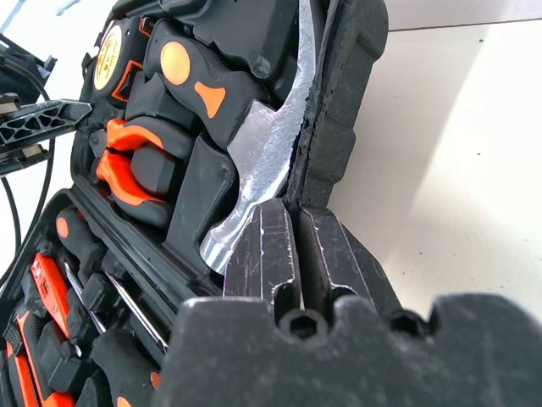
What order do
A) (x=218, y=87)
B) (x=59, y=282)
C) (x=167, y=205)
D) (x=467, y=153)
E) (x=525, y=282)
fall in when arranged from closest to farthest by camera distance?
(x=525, y=282) < (x=467, y=153) < (x=218, y=87) < (x=167, y=205) < (x=59, y=282)

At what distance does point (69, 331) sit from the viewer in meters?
0.184

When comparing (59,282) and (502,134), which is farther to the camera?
(59,282)

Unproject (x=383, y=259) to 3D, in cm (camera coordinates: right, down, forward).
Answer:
(4.0, 2.1, 11.6)

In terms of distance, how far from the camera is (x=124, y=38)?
0.210 meters

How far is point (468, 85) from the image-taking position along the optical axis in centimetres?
11.8

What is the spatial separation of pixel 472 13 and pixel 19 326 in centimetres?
31.0

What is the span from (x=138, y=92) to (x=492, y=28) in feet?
0.575

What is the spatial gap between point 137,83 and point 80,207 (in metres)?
0.085

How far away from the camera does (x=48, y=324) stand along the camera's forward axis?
198 millimetres

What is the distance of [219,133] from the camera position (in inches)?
5.10

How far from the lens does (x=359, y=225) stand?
4.95 inches

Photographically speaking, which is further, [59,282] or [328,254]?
[59,282]

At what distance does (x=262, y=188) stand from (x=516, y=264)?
0.076 meters

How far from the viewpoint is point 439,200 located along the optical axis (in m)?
0.112

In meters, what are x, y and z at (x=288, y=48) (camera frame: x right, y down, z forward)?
(0.007, -0.051, 0.115)

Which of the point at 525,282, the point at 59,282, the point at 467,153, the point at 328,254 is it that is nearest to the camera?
the point at 328,254

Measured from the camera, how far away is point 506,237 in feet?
0.318

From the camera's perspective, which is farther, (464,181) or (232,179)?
(232,179)

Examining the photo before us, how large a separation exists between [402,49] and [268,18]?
60mm

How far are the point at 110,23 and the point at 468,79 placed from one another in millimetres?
231

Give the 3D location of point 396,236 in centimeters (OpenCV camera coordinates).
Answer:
(4.5, 1.3, 11.6)

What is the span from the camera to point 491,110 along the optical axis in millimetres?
111
